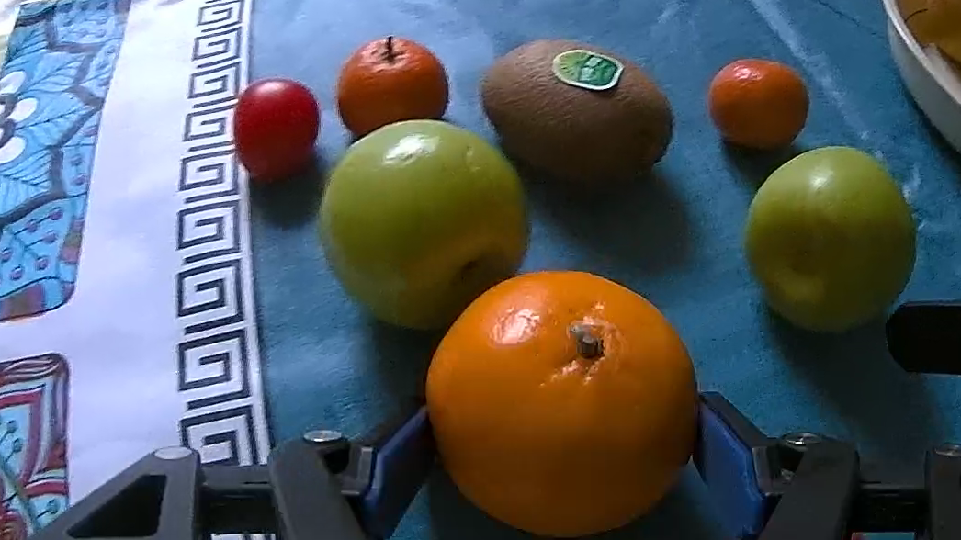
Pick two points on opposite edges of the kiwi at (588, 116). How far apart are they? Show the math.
Actual size ≈ 6.3 cm
Opposite edges: (485, 75), (666, 148)
Apparent size = √((666 - 485)² + (148 - 75)²) = 195 px
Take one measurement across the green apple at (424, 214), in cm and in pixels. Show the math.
Actual size ≈ 5.2 cm
Opposite edges: (340, 281), (501, 154)
Apparent size = √((501 - 340)² + (281 - 154)²) = 205 px
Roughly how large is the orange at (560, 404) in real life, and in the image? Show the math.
Actual size ≈ 5.4 cm
Opposite edges: (427, 404), (696, 404)
Apparent size = 696 - 427 = 269 px
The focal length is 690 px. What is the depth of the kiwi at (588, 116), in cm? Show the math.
Depth = focal length · actual size / apparent size = 690 · 6.3 / 195 = 22.3 cm
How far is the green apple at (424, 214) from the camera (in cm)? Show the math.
Depth = focal length · actual size / apparent size = 690 · 5.2 / 205 = 17.5 cm
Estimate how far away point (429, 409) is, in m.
0.137
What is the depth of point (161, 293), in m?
0.186
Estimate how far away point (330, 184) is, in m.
0.164
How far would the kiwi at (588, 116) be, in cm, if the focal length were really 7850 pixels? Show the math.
Depth = focal length · actual size / apparent size = 7850 · 6.3 / 195 = 253.6 cm
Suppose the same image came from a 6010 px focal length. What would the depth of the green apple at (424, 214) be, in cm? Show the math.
Depth = focal length · actual size / apparent size = 6010 · 5.2 / 205 = 152.4 cm
